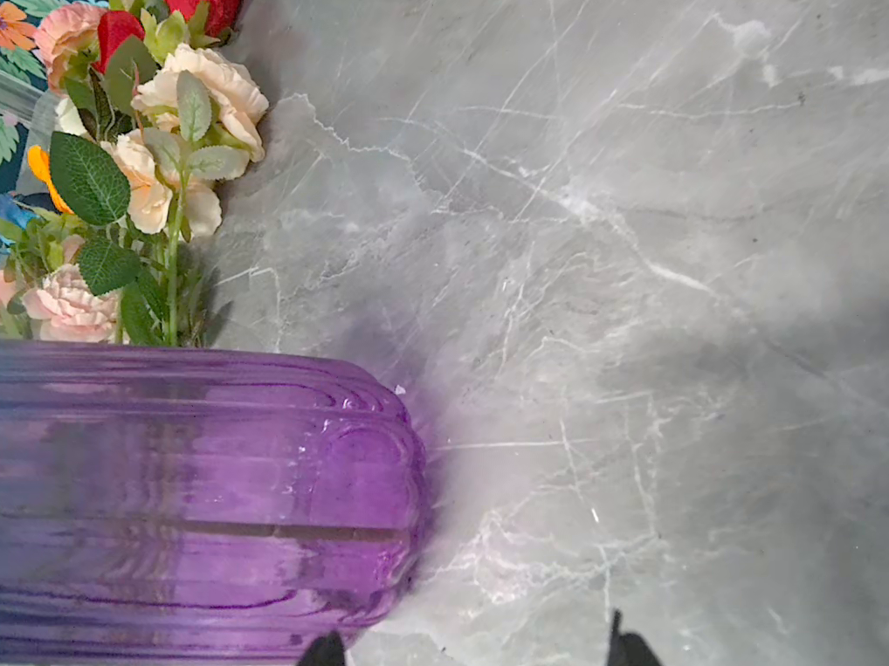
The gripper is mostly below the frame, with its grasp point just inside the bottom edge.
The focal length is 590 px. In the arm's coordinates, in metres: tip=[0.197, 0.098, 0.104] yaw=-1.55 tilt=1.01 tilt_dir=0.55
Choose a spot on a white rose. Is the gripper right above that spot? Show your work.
White rose: pixel (243, 104)
Going straight down, the gripper lands at: (676, 619)
Gap right in the picture ≈ -0.215 m
Gap up in the picture ≈ 0.258 m
Picture right, in the arm's axes = (cos(yaw), sin(yaw)) = (cos(-1.55), sin(-1.55)) = (0.021, -1.000)
Picture up, in the arm's axes = (-sin(yaw), cos(yaw)) = (1.000, 0.021)
Move = gap right · picture right + gap up · picture up = -0.215 · (0.021, -1.000) + 0.258 · (1.000, 0.021) = (0.253, 0.220) m
Goal = tip + move = (0.197, 0.098) + (0.253, 0.220) = (0.450, 0.318) m
Distance to move = √(0.253² + 0.220²) = 0.335 m
Lined up (within 0.02 m)? 0.335 ≥ 0.02, so no
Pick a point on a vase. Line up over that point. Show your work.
Vase: pixel (44, 555)
Going straight down, the gripper lands at: (676, 619)
Gap right in the picture ≈ -0.138 m
Gap up in the picture ≈ 0.017 m
Picture right, in the arm's axes = (cos(yaw), sin(yaw)) = (cos(-1.55), sin(-1.55)) = (0.021, -1.000)
Picture up, in the arm's axes = (-sin(yaw), cos(yaw)) = (1.000, 0.021)
Move = gap right · picture right + gap up · picture up = -0.138 · (0.021, -1.000) + 0.017 · (1.000, 0.021) = (0.014, 0.138) m
Goal = tip + move = (0.197, 0.098) + (0.014, 0.138) = (0.211, 0.236) m
Distance to move = √(0.014² + 0.138²) = 0.139 m
Lined up already (within 0.02 m)? 0.139 ≥ 0.02, so no
